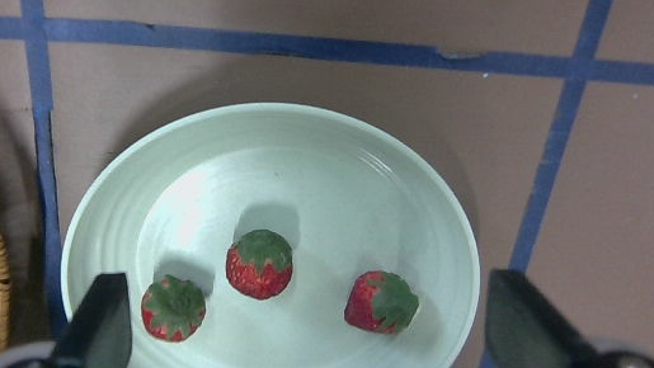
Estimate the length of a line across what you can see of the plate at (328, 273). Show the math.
Real size ~ 19.3 cm
Edge pixels: (62, 273), (478, 273)
Apparent size = 478 - 62 = 416 px
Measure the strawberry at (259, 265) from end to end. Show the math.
Real size ~ 3.1 cm
Edge pixels: (259, 230), (259, 298)
Apparent size = 298 - 230 = 68 px
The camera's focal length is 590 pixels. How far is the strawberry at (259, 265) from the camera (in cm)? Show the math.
Depth = focal length * real size / apparent size = 590 * 3.1 / 68 = 26.9 cm
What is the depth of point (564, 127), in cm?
27.0
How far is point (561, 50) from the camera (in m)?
0.255
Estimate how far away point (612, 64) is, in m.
0.258
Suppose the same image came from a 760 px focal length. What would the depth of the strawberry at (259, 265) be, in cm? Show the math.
Depth = focal length * real size / apparent size = 760 * 3.1 / 68 = 34.6 cm
